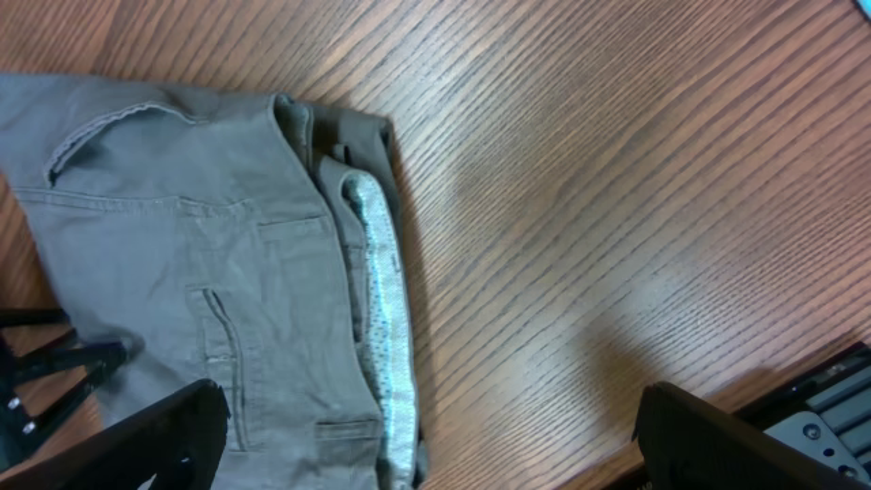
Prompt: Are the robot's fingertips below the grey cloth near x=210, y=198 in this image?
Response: Yes.

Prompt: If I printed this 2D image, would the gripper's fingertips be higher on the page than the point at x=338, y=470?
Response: Yes.

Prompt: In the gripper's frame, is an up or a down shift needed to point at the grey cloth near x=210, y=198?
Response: Down.

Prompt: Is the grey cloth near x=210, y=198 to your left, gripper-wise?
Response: Yes

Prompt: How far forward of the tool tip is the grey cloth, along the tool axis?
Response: Approximately 0.203 m.

